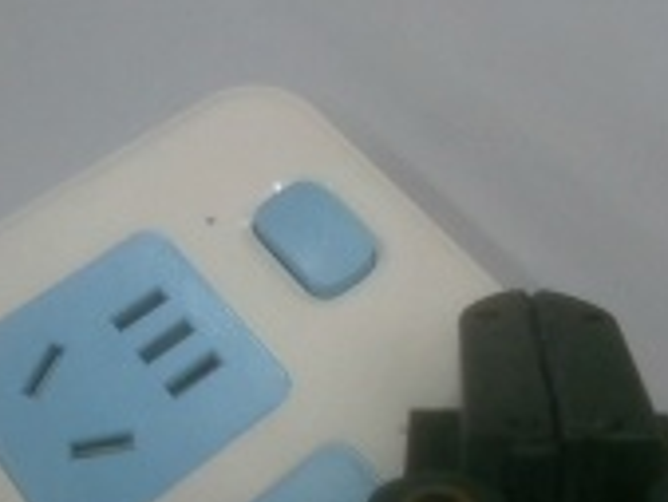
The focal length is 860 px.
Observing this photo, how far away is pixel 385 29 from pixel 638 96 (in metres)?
0.06

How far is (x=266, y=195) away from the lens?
0.13 meters

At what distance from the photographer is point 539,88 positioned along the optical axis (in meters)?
0.18

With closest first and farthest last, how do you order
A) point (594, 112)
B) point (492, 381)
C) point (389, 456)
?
1. point (492, 381)
2. point (389, 456)
3. point (594, 112)

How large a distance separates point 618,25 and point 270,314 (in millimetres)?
113

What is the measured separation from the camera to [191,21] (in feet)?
0.62

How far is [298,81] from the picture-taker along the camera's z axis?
18.0 centimetres

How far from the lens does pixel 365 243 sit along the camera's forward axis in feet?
0.41

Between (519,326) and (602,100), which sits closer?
(519,326)

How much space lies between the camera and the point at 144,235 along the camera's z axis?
12.9 cm

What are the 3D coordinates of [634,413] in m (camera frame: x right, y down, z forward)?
(0.028, 0.015, 0.077)

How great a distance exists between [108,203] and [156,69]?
5.9 cm

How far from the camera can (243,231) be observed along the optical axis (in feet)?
0.42

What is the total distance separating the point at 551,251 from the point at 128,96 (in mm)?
89

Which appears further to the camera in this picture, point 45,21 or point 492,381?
point 45,21

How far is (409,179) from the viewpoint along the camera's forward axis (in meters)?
0.17

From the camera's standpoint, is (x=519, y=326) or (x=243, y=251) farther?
(x=243, y=251)

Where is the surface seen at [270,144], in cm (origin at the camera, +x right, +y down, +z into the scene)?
(-0.9, -1.6, 13.7)

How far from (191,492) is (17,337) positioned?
0.107ft

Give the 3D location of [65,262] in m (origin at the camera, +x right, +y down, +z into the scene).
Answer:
(-0.037, 0.002, 0.127)

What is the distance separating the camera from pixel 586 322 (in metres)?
0.10

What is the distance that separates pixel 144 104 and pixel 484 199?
0.229 feet

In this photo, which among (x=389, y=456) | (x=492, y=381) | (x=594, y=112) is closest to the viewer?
(x=492, y=381)
